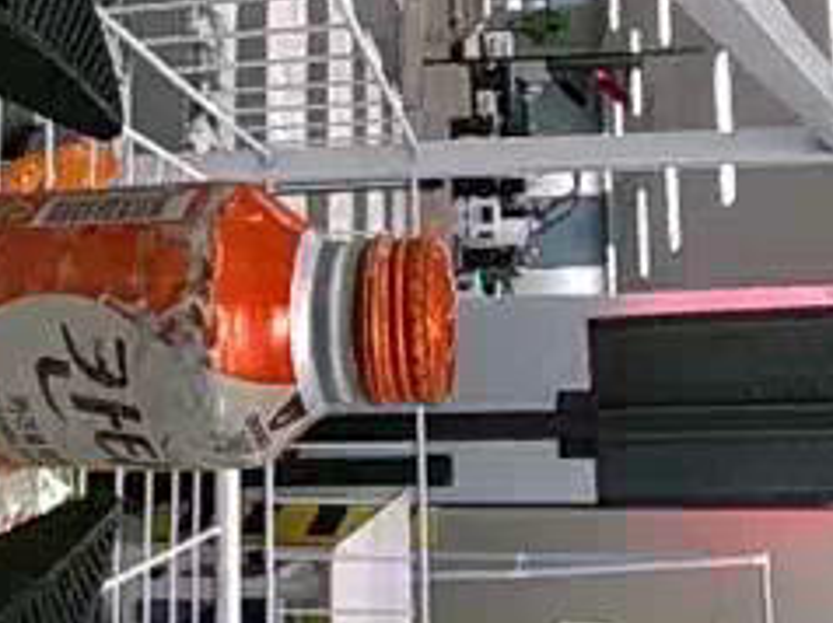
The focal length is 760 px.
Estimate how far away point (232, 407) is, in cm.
14.8
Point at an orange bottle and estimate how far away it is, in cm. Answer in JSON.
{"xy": [120, 327], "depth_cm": 14.4}
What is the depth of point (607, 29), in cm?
885.7
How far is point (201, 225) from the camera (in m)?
0.150
